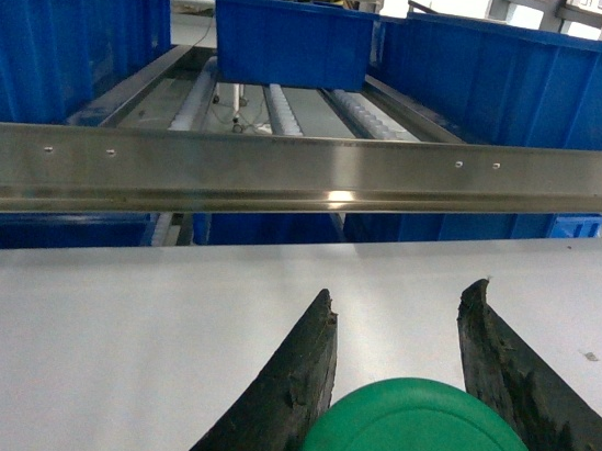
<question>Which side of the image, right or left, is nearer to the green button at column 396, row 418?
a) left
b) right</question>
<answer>b) right</answer>
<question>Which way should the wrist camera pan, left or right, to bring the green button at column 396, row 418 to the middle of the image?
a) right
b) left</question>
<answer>a) right</answer>
